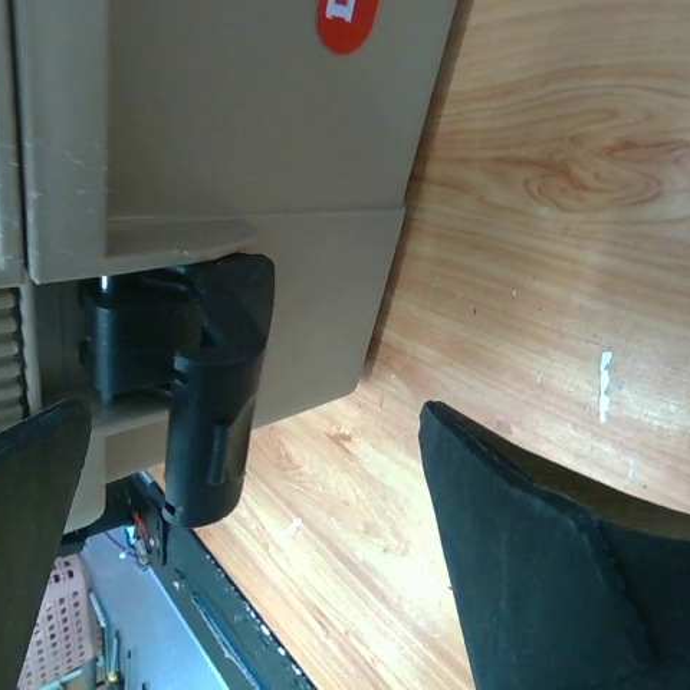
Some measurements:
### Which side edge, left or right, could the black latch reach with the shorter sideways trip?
Left

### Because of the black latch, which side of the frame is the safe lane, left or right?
Right

